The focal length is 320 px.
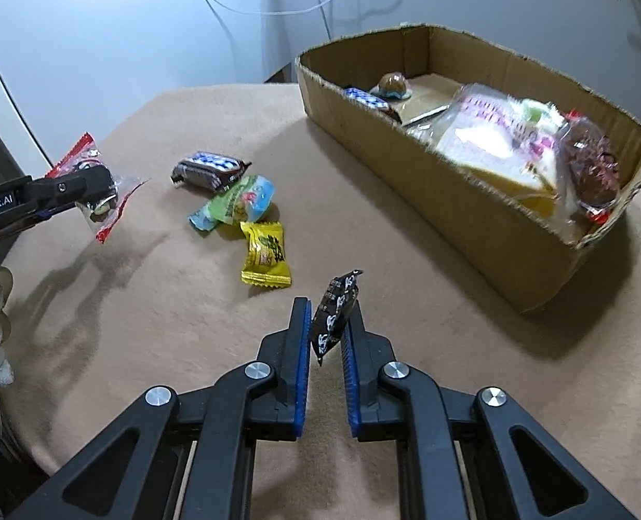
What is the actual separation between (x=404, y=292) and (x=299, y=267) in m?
0.061

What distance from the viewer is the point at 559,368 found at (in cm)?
12.2

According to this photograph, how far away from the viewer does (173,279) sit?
0.192 meters

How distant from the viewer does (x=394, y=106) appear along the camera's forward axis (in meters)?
0.256

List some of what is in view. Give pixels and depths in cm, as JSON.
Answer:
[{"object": "tabletop", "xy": [471, 358], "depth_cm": 13.7}, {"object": "small black wrapper", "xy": [335, 315], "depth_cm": 10.6}]

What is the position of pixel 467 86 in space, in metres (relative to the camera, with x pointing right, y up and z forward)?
(0.115, 0.131, 0.201)

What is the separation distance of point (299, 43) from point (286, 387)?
81.5cm

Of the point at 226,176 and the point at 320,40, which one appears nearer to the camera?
the point at 226,176

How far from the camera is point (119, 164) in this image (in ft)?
0.974

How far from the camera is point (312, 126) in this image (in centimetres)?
26.9

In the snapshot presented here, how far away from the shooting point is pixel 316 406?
5.39 inches

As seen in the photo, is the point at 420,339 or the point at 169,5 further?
the point at 169,5

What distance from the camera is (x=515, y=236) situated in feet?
0.375

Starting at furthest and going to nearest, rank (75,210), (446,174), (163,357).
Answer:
1. (75,210)
2. (163,357)
3. (446,174)

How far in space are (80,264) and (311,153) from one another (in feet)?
0.717

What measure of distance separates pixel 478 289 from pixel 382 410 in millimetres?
113

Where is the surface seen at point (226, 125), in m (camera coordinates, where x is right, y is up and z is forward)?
(-0.097, 0.136, 0.297)

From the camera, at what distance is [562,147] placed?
0.485 feet
